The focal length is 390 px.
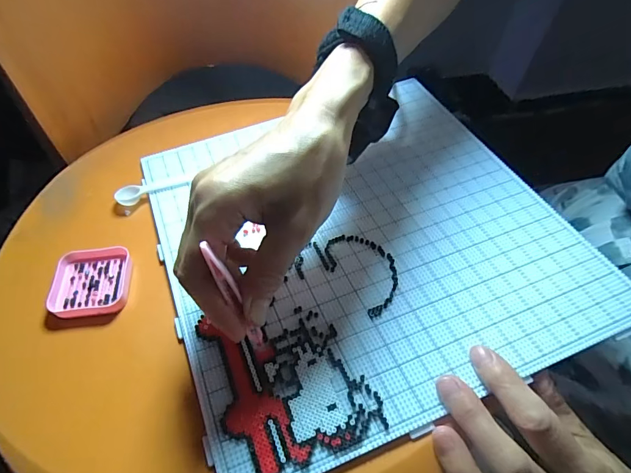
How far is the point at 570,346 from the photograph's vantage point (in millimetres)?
240

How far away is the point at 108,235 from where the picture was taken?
0.944 ft

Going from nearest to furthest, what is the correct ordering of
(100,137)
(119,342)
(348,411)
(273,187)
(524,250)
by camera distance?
(273,187) → (348,411) → (119,342) → (524,250) → (100,137)

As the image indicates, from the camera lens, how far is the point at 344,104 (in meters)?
0.212

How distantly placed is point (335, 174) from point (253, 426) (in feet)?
0.468

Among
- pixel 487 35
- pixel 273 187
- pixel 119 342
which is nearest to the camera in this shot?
pixel 273 187

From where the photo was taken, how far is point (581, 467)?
198 mm

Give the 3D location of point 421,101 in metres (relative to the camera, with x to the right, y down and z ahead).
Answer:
(0.101, -0.130, 0.382)

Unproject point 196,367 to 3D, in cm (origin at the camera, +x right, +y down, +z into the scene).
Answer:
(-7.2, 7.9, 22.9)

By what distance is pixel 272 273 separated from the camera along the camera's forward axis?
0.201 m

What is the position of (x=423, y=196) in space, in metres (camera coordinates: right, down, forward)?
(0.084, -0.031, 0.312)

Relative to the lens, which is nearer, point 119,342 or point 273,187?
point 273,187

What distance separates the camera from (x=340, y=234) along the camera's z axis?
0.286 meters

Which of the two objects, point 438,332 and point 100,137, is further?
point 100,137

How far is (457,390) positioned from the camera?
0.694 feet

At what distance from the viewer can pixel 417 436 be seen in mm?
211

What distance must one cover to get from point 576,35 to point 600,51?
74 mm

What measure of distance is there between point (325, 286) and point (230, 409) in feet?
0.319

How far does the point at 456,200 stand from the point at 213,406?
228 mm

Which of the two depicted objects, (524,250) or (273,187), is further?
(524,250)

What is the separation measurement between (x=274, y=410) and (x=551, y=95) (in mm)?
1035

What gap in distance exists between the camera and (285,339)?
0.780ft

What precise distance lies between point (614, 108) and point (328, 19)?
36.11 inches
